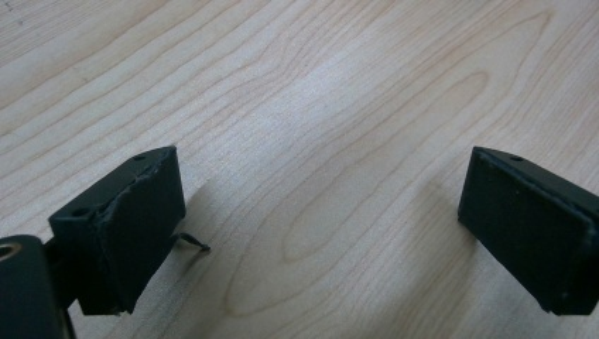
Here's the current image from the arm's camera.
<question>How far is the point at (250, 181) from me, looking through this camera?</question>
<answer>approx. 102 mm</answer>
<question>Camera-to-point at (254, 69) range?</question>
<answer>approx. 120 mm</answer>
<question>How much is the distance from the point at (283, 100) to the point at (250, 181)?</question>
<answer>approx. 34 mm</answer>
